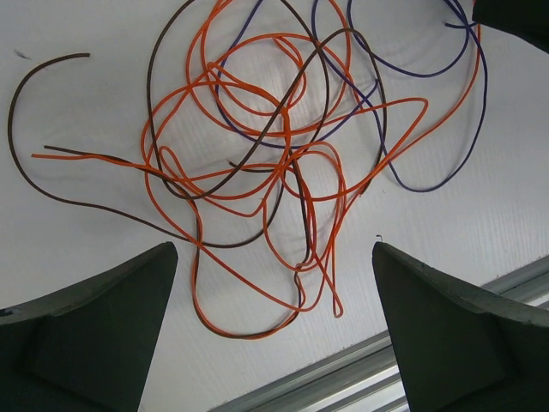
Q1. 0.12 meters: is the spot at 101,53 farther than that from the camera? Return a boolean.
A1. true

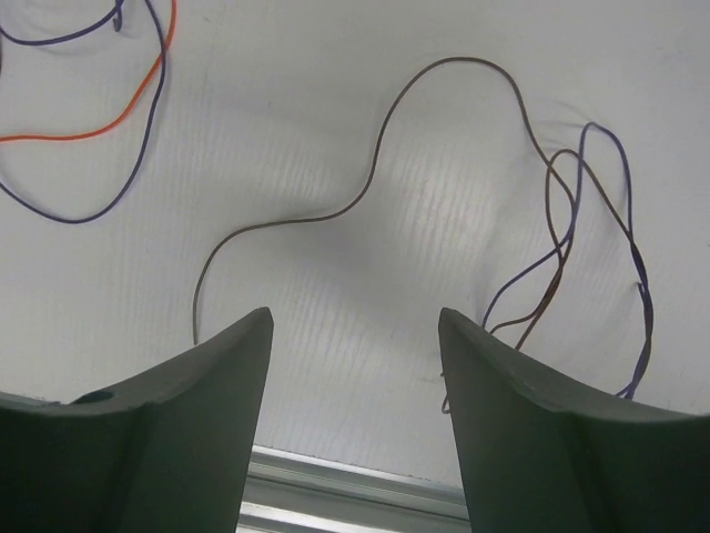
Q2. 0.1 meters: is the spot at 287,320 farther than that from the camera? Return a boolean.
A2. true

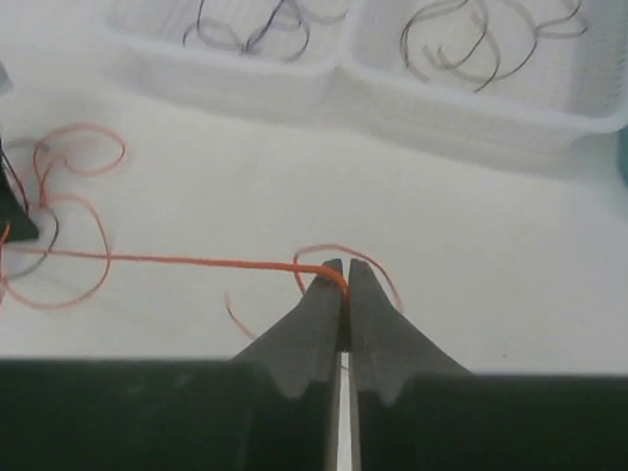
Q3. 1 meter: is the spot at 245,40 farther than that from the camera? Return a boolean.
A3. false

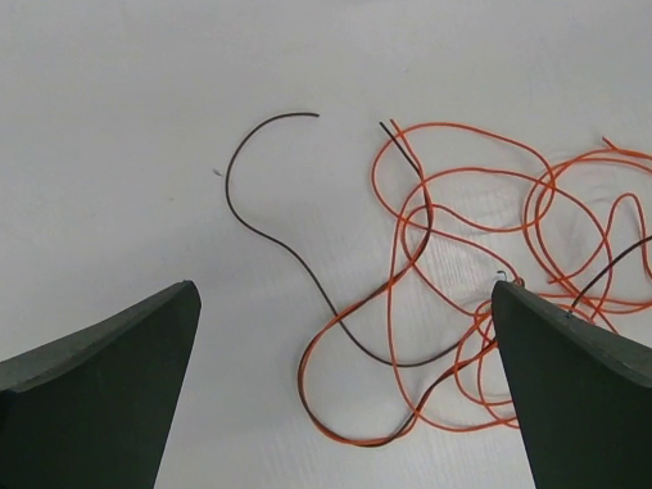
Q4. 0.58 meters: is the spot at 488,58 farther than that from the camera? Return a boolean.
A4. false

